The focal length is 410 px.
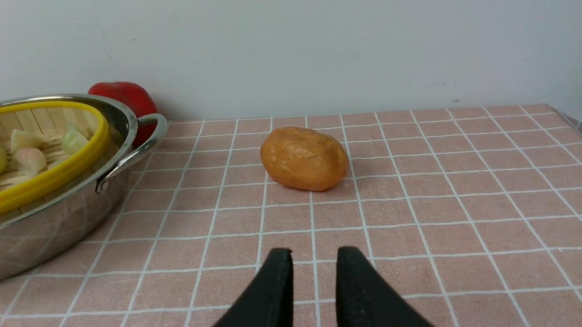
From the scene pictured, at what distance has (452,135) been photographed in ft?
1.657

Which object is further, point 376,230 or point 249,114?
point 249,114

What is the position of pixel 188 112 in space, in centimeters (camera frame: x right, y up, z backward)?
(-16.0, 8.4, -59.4)

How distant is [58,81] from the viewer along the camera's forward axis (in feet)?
1.864

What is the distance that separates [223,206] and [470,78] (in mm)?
369

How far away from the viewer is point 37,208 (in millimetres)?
320

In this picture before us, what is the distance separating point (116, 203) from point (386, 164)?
292mm

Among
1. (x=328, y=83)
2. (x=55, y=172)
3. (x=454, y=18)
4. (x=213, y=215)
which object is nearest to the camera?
(x=55, y=172)

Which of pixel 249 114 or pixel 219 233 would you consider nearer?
pixel 219 233

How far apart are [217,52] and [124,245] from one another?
28.0cm

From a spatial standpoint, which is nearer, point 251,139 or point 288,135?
point 288,135

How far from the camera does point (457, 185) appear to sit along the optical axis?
0.416 meters

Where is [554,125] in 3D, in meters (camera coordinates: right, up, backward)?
(0.311, 0.056, -0.506)

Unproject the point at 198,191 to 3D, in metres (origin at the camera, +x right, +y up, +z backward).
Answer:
(-0.108, -0.022, -0.441)

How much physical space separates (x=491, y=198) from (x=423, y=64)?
22.3 centimetres

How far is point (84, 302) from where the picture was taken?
12.92 inches

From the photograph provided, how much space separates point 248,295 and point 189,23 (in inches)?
19.50

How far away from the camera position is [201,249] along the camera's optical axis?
368mm

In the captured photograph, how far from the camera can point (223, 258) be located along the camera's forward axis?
356 millimetres

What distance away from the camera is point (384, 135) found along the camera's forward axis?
1.695 feet

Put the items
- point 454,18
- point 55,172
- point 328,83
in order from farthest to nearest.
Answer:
1. point 328,83
2. point 454,18
3. point 55,172

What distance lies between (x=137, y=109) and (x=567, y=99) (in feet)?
1.873

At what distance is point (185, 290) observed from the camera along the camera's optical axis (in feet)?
1.081
